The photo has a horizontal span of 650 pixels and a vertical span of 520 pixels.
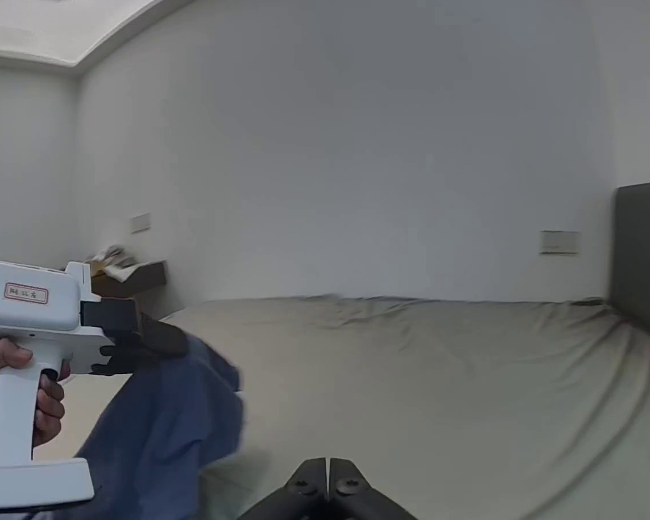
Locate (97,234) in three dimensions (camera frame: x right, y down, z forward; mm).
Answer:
(-1618, -253, 1986)

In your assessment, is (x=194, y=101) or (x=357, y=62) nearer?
(x=357, y=62)

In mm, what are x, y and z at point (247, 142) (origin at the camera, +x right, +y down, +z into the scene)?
(-376, -589, 1536)

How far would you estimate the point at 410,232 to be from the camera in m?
1.35

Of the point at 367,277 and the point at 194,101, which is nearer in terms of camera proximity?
the point at 367,277

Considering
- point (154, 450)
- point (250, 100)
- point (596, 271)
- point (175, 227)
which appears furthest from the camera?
point (175, 227)

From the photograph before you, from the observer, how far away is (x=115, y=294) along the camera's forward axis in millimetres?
1421

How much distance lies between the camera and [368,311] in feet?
4.03

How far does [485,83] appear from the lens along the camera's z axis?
1.16 metres

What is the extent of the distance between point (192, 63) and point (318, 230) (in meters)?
1.25

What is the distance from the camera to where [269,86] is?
1.46 meters

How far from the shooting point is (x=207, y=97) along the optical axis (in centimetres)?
157.9

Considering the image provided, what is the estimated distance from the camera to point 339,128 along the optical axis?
138.9cm

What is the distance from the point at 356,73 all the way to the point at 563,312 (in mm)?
1304

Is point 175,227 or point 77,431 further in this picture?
point 175,227

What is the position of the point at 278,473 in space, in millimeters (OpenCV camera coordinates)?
(-72, 309, 403)

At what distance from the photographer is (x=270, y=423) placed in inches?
21.25

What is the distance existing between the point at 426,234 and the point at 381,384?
823 mm

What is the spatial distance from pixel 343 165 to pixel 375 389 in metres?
1.03

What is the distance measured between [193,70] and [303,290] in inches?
54.95

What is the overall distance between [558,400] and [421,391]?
0.29 metres

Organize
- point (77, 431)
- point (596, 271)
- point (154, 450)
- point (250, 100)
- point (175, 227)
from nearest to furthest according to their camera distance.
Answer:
point (154, 450)
point (77, 431)
point (596, 271)
point (250, 100)
point (175, 227)

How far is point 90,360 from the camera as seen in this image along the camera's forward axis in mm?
235
